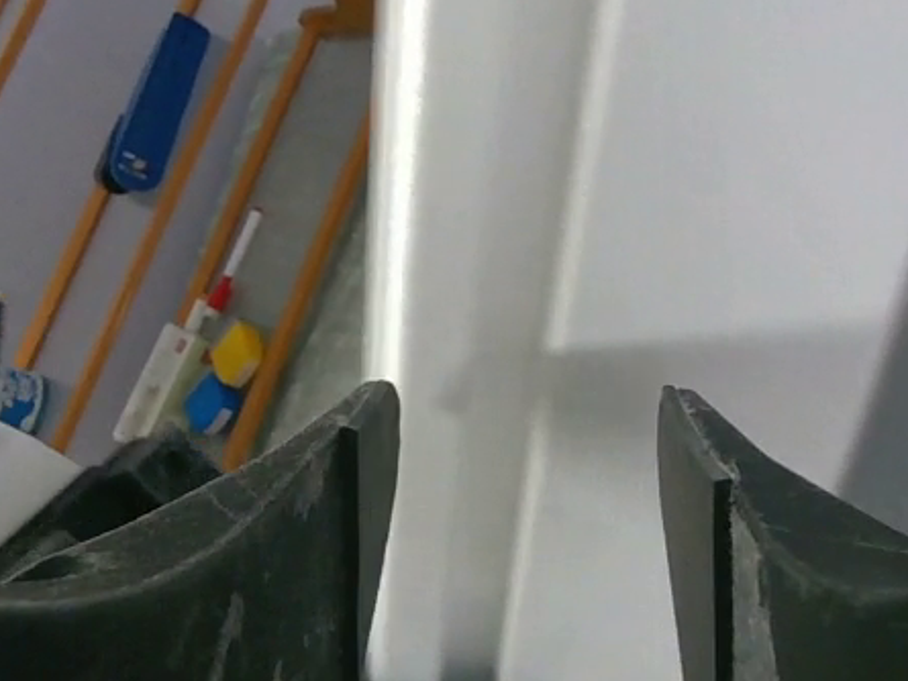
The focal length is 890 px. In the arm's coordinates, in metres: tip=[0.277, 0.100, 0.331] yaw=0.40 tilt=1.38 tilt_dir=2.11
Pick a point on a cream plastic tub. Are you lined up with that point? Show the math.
Cream plastic tub: at (725, 3)
Spot straight below the gripper: (590, 427)
Error right in the picture: about 0.048 m
Error up in the picture: about 0.048 m
Picture right, in the arm's axes = (cos(yaw), sin(yaw)) = (cos(0.40), sin(0.40)) = (0.921, 0.389)
Picture up, in the arm's axes = (-sin(yaw), cos(yaw)) = (-0.389, 0.921)
Move = error right * picture right + error up * picture up = 0.048 * (0.921, 0.389) + 0.048 * (-0.389, 0.921) = (0.026, 0.063) m
Goal = tip + move = (0.277, 0.100) + (0.026, 0.063) = (0.303, 0.163) m
Length of the move = sqrt(0.026^2 + 0.063^2) = 0.068 m
Lined up (within 0.02 m)? 0.068 >= 0.02, so no
